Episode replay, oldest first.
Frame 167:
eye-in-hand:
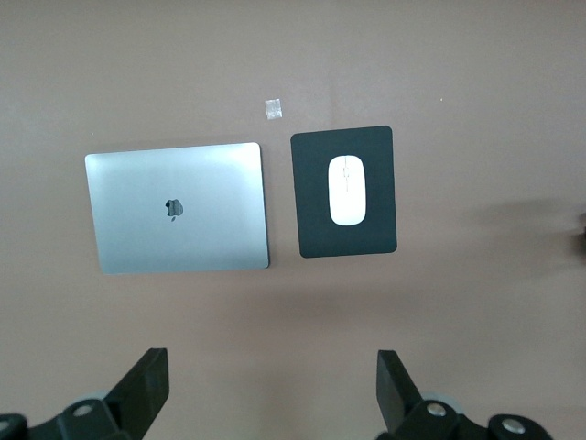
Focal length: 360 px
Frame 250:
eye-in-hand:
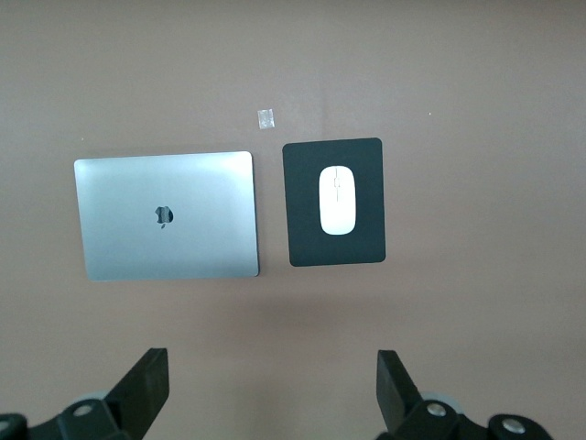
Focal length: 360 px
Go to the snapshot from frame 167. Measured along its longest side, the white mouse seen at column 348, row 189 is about 4.4 in.
